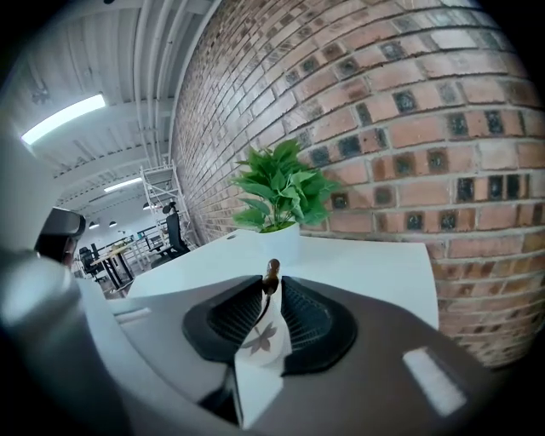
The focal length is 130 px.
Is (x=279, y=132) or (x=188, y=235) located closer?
(x=279, y=132)

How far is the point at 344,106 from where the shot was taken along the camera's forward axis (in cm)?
21.0

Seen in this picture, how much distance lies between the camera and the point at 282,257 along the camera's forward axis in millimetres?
280

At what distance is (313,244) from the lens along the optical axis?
0.35m

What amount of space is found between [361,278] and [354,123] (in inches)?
12.25

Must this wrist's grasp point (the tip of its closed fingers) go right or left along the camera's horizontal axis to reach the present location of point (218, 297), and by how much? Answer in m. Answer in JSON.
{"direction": "left", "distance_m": 0.023}

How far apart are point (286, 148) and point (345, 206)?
0.20 metres

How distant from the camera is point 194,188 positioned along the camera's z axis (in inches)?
51.27

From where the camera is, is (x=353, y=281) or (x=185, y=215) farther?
(x=185, y=215)

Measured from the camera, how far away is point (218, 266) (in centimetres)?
38.4

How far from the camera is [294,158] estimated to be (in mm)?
299

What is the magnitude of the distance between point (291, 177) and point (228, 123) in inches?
19.84

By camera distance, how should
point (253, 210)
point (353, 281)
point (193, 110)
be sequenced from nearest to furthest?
point (353, 281)
point (253, 210)
point (193, 110)

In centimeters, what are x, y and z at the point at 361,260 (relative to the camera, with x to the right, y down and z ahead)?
(18.5, 9.7, 23.1)

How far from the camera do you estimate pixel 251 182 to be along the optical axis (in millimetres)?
261

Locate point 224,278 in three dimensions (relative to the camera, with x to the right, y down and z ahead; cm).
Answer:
(-13.1, 17.2, 31.4)

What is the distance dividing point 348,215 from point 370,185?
0.296 ft

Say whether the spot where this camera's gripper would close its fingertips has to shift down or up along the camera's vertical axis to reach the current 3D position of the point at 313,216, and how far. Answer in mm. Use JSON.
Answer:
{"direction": "up", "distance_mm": 48}

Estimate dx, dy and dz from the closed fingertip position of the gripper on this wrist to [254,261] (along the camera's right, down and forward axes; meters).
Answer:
(-0.049, 0.086, 0.254)

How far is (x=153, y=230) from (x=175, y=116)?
381.1cm

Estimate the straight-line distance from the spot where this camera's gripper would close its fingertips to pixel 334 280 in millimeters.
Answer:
174

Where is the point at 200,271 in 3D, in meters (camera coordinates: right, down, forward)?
(-0.240, 0.188, 0.372)

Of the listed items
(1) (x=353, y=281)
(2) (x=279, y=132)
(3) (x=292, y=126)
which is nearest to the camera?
(1) (x=353, y=281)

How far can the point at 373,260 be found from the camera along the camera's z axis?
0.22 meters

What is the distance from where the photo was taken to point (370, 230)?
0.27 meters

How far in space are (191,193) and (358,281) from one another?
1.87 meters

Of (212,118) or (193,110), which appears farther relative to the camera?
(193,110)
